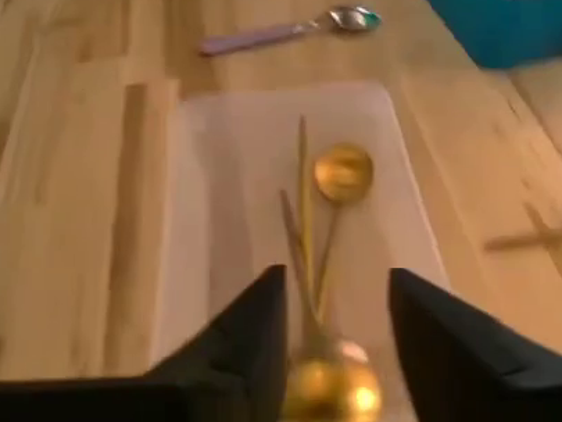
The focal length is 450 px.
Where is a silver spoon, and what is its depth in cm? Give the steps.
Position in the image: (346, 18)
Opposite edges: (203, 41), (377, 15)
Size in pixels = √((377 − 203)² + (41 − 15)²) = 176 px
True size ≈ 16.2 cm
Depth = focal length × true size ÷ size in pixels = 450 × 16.2 ÷ 176 = 41.4 cm
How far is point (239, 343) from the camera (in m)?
0.066
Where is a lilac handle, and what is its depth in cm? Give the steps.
Position in the image: (222, 45)
Opposite edges: (200, 48), (312, 28)
Size in pixels = √((312 − 200)² + (48 − 28)²) = 114 px
True size ≈ 10.4 cm
Depth = focal length × true size ÷ size in pixels = 450 × 10.4 ÷ 114 = 41.1 cm
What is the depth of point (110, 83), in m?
0.379
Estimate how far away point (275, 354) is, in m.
0.076
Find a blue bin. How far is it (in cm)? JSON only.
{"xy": [528, 10], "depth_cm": 32.0}
